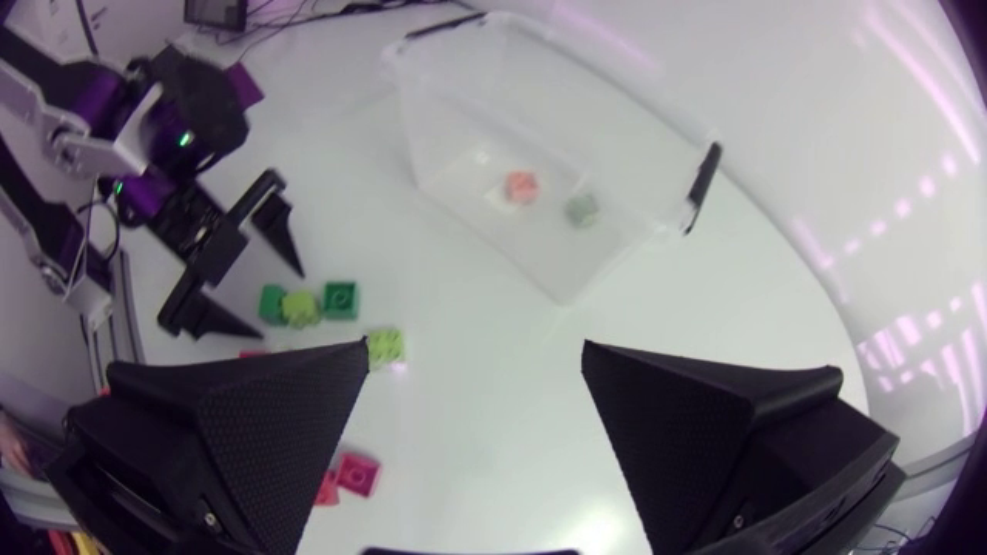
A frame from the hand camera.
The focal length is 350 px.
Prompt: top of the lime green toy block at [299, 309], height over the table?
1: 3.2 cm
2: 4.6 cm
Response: 1: 3.2 cm

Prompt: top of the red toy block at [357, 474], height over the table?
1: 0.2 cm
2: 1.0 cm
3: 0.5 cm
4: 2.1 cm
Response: 4: 2.1 cm

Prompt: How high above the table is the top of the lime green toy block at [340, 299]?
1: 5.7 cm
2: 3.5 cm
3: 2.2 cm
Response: 3: 2.2 cm

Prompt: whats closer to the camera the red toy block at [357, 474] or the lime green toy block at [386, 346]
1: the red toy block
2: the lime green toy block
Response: 1: the red toy block

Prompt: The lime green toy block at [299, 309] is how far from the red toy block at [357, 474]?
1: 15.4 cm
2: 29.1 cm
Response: 1: 15.4 cm

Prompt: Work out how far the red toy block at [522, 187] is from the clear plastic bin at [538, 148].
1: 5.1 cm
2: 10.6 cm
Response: 1: 5.1 cm

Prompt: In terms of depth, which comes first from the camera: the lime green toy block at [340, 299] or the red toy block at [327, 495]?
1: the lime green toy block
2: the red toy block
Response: 2: the red toy block

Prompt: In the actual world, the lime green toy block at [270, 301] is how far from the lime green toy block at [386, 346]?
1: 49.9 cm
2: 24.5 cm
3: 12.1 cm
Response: 3: 12.1 cm

